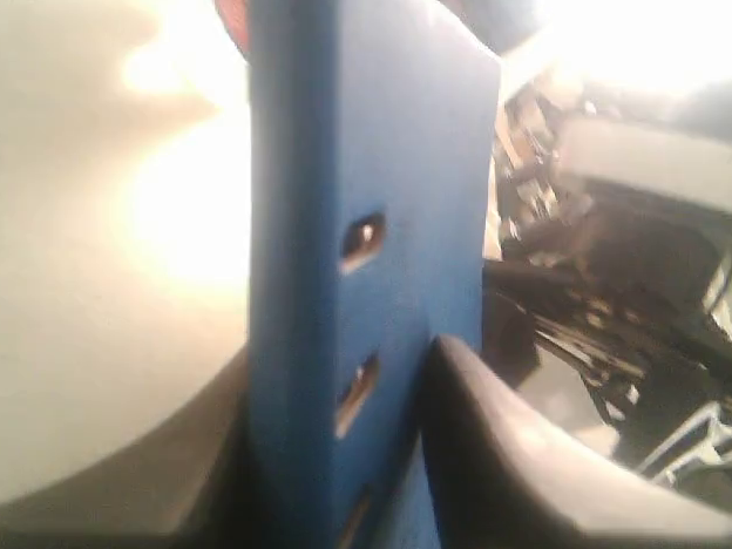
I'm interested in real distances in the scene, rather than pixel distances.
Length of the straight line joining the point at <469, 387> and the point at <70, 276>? 15.7 cm
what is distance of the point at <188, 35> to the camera 31.3 cm
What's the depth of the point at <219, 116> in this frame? 33.3 cm
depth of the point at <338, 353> 7.0 cm
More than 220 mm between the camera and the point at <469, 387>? no
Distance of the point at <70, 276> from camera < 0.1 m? no
